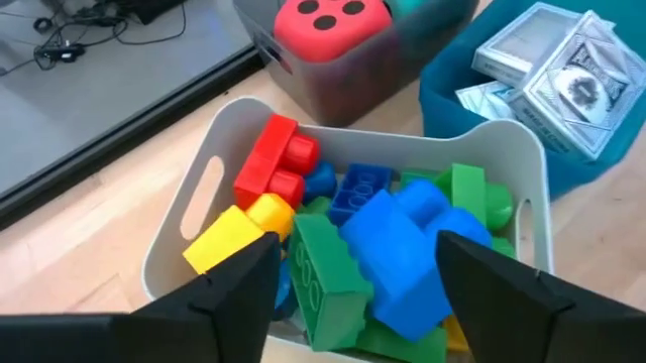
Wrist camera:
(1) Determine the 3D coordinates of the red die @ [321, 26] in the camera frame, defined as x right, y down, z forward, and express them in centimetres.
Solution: (-0.3, -11.6, 23.9)
